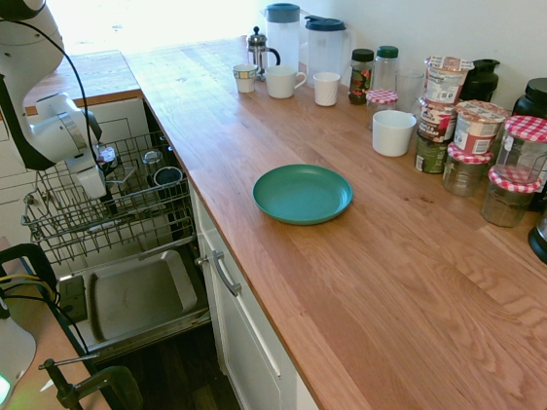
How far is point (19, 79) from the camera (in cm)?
69.4
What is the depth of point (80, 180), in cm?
92.4
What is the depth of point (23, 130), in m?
0.768
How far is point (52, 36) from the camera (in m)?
0.681
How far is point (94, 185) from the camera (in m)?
0.940
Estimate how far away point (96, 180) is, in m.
0.938
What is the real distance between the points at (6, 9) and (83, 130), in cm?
35.9
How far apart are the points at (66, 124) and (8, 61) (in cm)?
18.7
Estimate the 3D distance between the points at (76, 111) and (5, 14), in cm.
34.5
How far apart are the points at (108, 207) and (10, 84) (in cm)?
45.0
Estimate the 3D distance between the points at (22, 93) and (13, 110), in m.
0.042
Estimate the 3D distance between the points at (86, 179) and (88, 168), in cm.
2.7
